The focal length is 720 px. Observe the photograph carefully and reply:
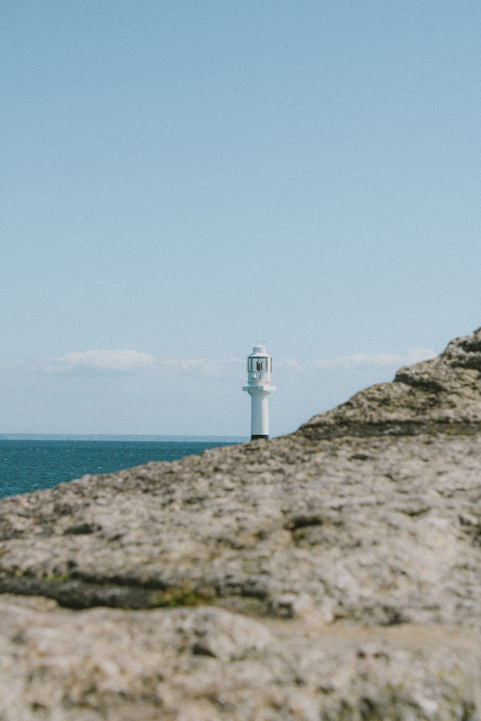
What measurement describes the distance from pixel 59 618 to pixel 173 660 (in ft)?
3.07

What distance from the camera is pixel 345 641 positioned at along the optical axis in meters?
4.32

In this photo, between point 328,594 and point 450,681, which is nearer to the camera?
point 450,681

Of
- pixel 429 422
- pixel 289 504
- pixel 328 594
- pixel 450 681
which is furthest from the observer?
pixel 429 422

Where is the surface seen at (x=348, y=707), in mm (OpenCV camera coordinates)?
(579, 1873, 3859)

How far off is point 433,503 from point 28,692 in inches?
130

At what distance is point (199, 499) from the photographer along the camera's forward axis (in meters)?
6.24

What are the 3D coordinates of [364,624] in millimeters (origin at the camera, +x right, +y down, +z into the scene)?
(789, 1684, 4562)

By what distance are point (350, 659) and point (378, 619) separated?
585 millimetres

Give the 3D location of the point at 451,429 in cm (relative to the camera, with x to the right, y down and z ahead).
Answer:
(211, 69, 714)

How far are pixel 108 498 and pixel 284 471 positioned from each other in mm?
1633

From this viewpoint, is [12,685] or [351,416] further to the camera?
[351,416]

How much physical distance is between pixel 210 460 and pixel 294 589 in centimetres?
252

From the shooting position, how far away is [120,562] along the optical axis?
5336 mm

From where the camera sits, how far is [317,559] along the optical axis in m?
5.04

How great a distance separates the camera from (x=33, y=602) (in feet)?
16.8

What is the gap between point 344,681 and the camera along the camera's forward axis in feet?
12.9

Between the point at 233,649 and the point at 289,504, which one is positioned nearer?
the point at 233,649

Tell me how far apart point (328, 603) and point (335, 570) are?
28 cm

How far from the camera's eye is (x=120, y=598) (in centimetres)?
493

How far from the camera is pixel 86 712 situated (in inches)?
152

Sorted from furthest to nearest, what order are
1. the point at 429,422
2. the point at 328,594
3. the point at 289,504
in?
1. the point at 429,422
2. the point at 289,504
3. the point at 328,594

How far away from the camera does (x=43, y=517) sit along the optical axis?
6512 millimetres
